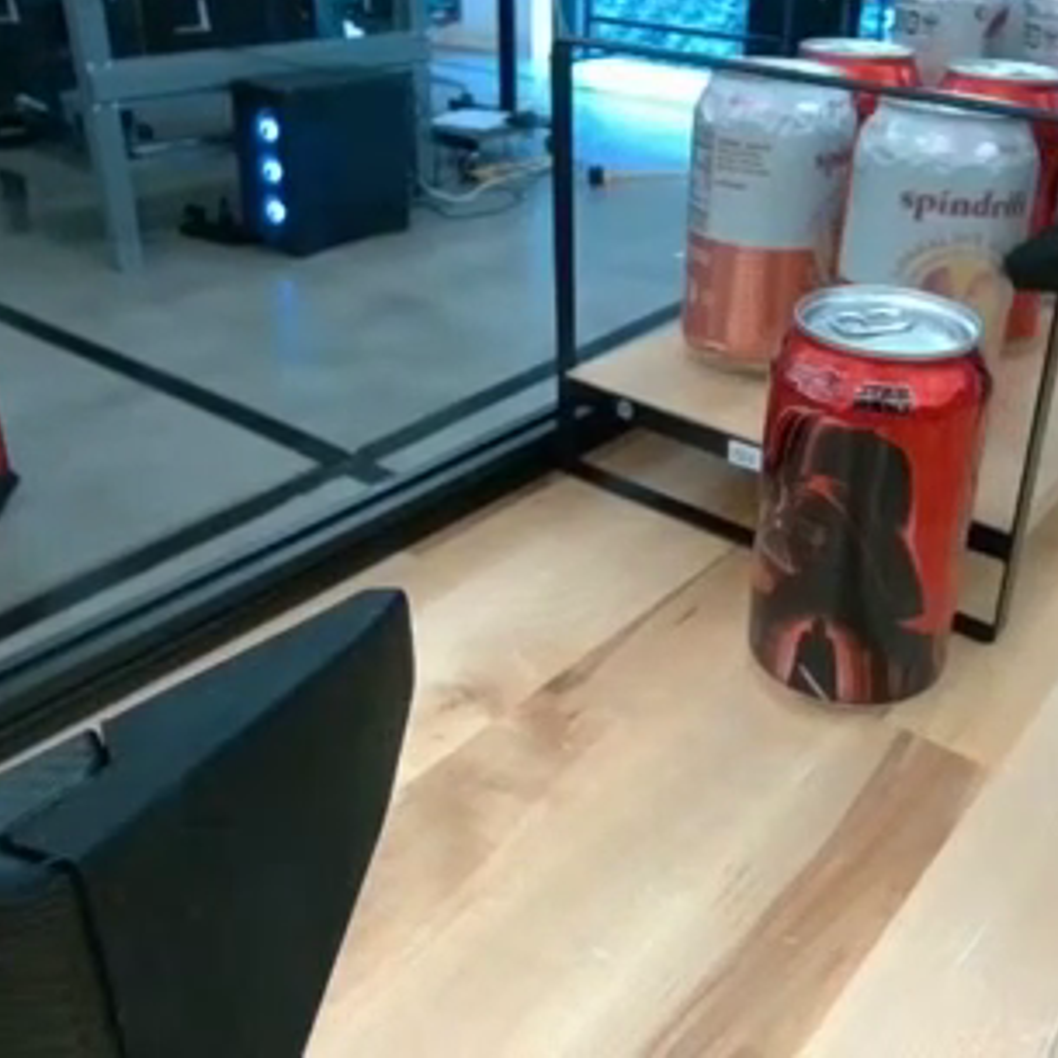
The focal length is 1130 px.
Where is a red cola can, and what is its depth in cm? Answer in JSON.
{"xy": [875, 414], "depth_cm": 29.8}
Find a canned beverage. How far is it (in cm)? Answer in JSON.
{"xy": [945, 168], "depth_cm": 37.7}
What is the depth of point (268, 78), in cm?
330.8
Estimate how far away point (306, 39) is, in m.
3.54
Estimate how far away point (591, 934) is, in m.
0.27
